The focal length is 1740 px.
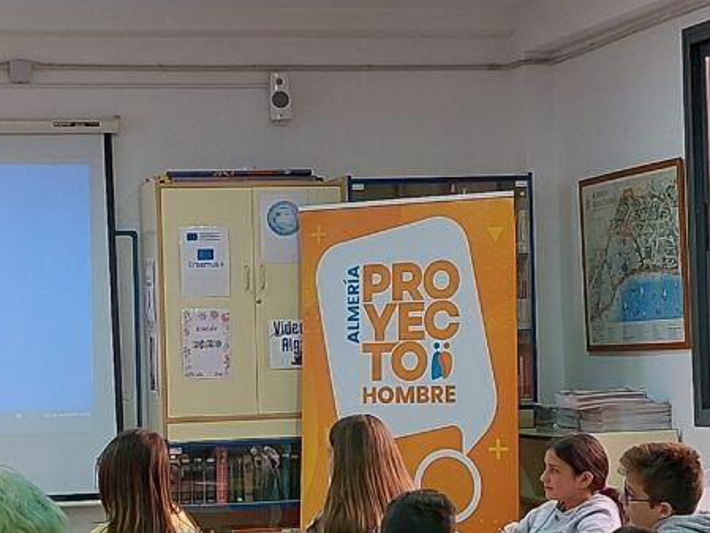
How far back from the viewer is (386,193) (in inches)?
335

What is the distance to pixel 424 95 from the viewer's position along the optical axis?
8.71 meters

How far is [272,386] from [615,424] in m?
1.59

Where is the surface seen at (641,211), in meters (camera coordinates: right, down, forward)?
(1.26, -0.24, 7.75)

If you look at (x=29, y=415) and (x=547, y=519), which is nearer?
(x=547, y=519)

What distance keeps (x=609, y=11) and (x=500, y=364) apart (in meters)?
1.64

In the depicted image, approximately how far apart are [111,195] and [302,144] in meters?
0.99

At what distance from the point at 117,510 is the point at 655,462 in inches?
63.1

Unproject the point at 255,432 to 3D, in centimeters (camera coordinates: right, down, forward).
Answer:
(-46, 76, 795)

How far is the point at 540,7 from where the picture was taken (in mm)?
8532

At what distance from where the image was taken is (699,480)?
15.5ft

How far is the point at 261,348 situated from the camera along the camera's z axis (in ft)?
26.2

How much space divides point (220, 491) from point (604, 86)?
2.58 m

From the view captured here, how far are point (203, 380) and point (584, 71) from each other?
2.33 meters

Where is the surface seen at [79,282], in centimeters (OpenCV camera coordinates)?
(-129, 7, 810)

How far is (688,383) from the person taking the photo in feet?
24.2

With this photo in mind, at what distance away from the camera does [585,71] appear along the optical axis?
328 inches

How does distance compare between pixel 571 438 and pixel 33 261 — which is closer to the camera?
pixel 571 438

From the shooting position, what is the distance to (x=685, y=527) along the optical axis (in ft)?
15.2

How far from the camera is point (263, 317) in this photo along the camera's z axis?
801 cm

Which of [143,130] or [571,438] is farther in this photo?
[143,130]
